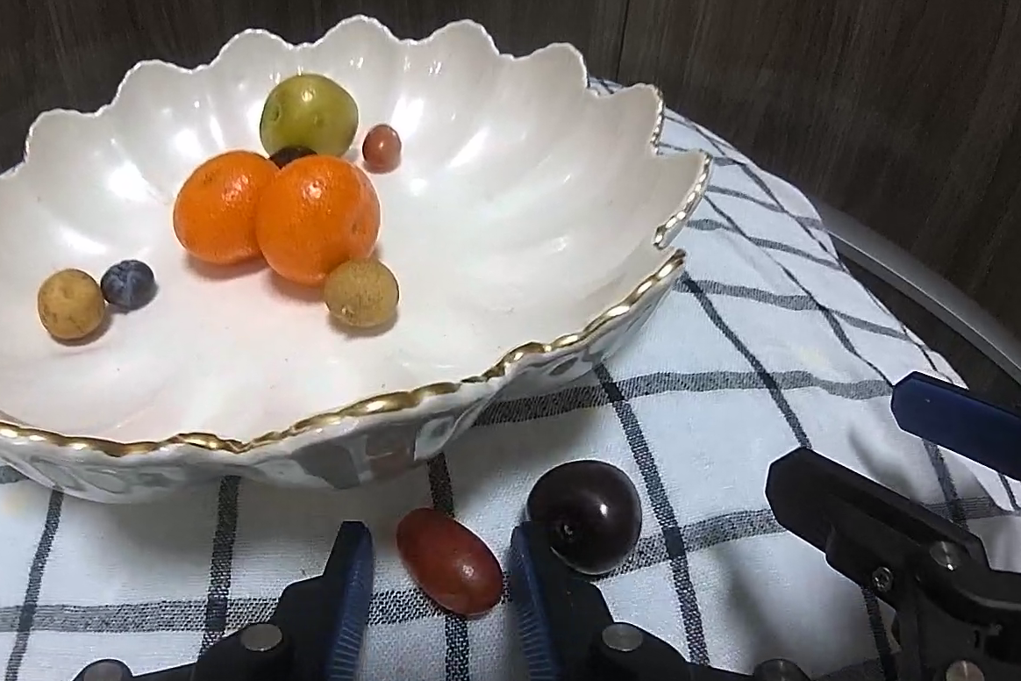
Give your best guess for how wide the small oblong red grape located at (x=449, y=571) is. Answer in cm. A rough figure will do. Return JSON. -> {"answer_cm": 2}
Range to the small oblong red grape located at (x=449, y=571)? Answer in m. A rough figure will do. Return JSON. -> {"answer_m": 0.12}
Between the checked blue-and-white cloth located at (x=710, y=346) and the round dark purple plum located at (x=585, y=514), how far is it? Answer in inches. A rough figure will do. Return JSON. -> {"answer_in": 4}
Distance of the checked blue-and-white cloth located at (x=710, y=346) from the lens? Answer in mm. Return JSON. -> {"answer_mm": 177}
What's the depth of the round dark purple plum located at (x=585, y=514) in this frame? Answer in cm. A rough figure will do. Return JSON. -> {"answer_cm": 12}
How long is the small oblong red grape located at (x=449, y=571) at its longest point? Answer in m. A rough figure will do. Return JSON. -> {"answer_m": 0.03}
